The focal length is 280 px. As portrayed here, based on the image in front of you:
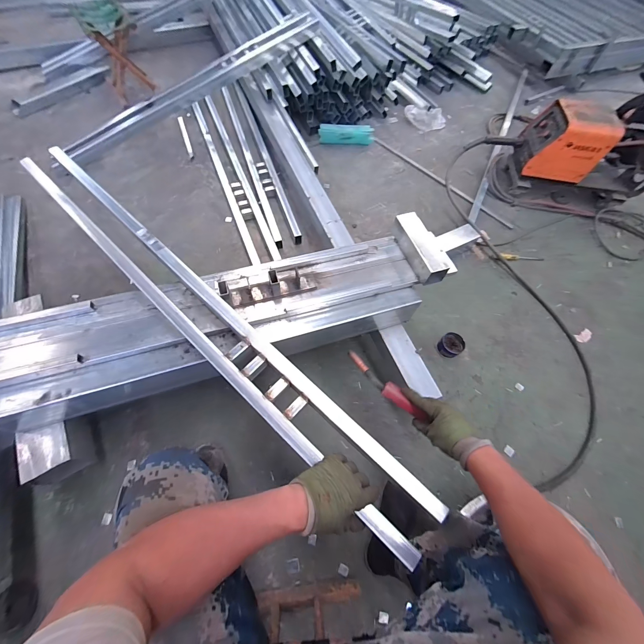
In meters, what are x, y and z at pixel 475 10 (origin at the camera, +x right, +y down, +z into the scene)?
(0.951, -1.934, 1.766)

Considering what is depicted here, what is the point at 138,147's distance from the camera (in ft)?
4.30

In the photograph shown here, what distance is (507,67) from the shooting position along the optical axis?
1787 millimetres

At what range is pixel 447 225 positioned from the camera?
4.043 ft

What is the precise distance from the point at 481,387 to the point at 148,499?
0.94 meters

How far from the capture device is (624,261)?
3.797ft

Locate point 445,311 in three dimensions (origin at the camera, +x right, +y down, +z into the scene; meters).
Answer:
(0.455, -0.040, 1.047)

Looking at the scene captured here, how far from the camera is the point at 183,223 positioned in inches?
45.39

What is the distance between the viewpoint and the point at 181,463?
41.1 cm

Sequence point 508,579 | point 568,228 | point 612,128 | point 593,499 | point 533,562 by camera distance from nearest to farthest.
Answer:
point 533,562, point 508,579, point 593,499, point 612,128, point 568,228

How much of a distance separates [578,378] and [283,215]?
124.8 centimetres

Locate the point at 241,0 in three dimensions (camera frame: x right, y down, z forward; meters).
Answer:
(-0.413, -1.660, 1.468)

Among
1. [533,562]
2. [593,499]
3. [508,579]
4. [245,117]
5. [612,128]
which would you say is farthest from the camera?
[245,117]

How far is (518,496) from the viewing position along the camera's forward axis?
39.7 centimetres

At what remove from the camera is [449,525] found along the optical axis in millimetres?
620

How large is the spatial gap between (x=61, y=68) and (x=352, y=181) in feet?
5.20

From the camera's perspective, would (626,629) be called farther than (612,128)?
No

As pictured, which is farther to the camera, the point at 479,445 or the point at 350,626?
the point at 350,626

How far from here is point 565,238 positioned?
1.19m

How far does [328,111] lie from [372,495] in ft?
5.25

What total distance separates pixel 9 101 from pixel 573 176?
2.60m

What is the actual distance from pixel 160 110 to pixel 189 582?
171.8 cm

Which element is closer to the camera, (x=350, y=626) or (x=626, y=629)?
(x=626, y=629)
